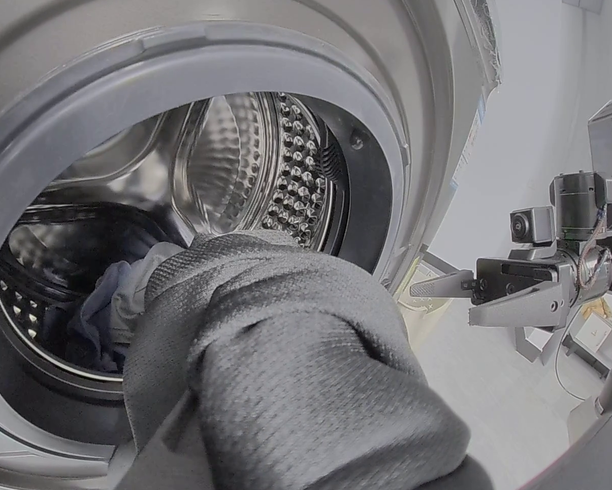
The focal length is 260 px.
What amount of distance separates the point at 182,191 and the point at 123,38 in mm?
359

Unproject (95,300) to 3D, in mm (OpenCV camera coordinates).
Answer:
(-225, 69, 228)

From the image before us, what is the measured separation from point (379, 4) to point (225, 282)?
0.144 meters

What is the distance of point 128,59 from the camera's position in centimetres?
4.7

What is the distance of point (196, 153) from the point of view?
36.9 cm

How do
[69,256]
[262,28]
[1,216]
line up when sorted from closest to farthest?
[1,216], [262,28], [69,256]

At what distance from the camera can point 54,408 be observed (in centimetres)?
11.6

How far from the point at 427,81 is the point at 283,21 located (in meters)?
0.132

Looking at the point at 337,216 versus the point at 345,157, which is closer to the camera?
the point at 345,157

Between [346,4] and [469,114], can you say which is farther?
[469,114]

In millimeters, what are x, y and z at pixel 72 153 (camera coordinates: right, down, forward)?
(-57, -22, 46)

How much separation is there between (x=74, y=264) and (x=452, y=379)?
1.286 m

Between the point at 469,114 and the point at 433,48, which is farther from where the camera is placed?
the point at 469,114

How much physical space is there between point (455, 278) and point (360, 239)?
110mm

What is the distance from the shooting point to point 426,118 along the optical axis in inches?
7.25

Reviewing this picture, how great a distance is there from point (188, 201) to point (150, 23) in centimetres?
37.1

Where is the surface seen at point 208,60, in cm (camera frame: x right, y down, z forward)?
(-2.5, -5.2, 6.0)

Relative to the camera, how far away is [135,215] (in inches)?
13.24

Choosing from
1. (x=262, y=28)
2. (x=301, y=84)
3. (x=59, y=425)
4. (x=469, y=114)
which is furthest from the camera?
(x=469, y=114)

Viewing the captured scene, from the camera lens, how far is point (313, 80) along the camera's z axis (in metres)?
0.091

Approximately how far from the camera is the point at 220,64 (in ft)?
0.207

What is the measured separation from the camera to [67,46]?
0.036 m

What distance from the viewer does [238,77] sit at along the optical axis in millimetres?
70
